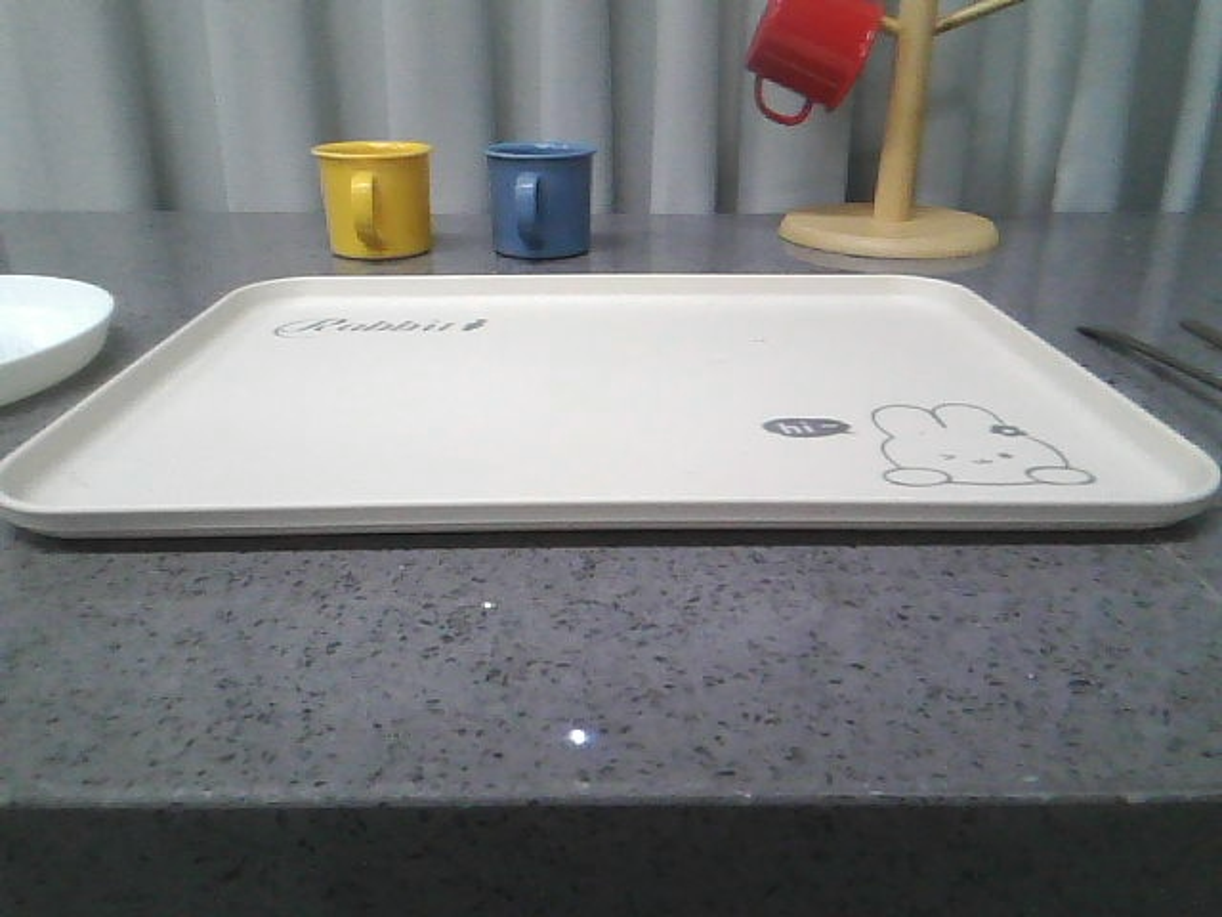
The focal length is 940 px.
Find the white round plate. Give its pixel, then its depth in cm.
(52, 327), 47.2 cm
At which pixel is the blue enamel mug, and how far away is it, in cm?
(543, 195), 59.7 cm
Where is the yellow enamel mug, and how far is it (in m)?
(379, 193), 0.591 m
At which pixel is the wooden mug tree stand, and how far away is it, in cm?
(896, 226), 66.6 cm
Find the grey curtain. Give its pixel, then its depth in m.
(109, 107), 0.749 m
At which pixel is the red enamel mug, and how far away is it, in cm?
(814, 50), 61.0 cm
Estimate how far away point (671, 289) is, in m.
0.508
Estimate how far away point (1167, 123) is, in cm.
77.3
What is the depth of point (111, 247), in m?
0.782
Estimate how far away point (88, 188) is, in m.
0.766
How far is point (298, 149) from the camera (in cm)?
76.3
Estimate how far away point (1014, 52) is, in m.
0.792
